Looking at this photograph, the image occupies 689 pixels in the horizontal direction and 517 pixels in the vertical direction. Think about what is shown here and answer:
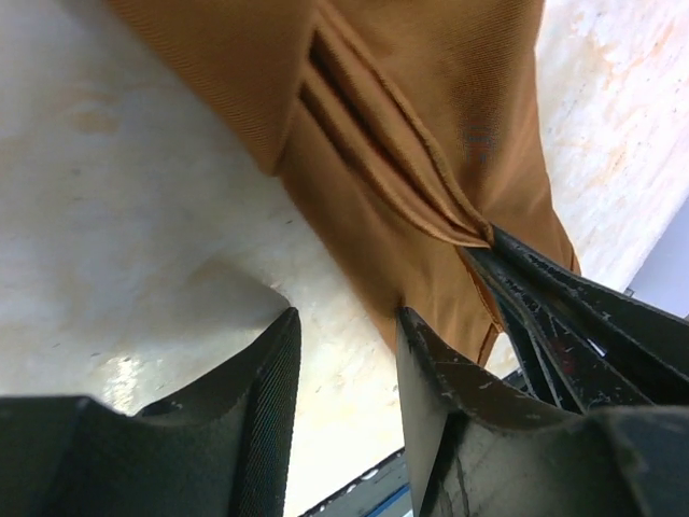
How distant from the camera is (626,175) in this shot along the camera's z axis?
33.3 cm

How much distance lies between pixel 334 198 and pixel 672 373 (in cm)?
10.5

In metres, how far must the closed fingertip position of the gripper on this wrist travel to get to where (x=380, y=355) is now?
0.072

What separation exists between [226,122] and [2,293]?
5.3 centimetres

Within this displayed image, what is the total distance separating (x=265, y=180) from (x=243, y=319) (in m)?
0.044

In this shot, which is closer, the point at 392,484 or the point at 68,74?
the point at 68,74

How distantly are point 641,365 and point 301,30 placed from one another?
130 mm

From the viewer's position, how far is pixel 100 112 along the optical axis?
0.266 ft

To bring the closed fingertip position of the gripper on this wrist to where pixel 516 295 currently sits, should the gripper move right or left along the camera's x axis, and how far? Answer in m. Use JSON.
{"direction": "right", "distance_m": 0.058}

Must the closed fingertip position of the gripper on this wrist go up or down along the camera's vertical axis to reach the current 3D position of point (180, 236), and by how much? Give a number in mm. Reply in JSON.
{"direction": "up", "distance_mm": 24}

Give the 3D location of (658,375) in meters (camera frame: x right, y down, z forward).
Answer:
(0.089, 0.033, 0.130)

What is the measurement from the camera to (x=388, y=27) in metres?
0.112

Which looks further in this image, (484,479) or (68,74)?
(68,74)

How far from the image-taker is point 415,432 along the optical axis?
0.104 meters

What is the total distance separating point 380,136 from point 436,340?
0.055 metres

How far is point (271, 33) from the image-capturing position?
8.9 centimetres

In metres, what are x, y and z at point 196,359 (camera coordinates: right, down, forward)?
(-0.042, 0.028, 0.132)

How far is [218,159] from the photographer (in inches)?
4.01

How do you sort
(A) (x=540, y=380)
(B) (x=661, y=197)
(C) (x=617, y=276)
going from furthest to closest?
1. (C) (x=617, y=276)
2. (B) (x=661, y=197)
3. (A) (x=540, y=380)

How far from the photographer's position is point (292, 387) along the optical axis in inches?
4.98

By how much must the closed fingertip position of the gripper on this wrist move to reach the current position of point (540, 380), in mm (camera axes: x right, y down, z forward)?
(73, 27, 25)

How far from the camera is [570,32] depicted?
174 mm

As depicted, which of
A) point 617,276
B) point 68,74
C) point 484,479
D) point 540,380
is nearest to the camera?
point 484,479

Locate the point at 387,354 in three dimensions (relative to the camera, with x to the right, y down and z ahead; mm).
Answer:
(20, 45, 218)

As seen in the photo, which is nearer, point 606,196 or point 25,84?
point 25,84

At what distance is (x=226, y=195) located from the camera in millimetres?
108

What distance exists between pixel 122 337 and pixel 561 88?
18.9cm
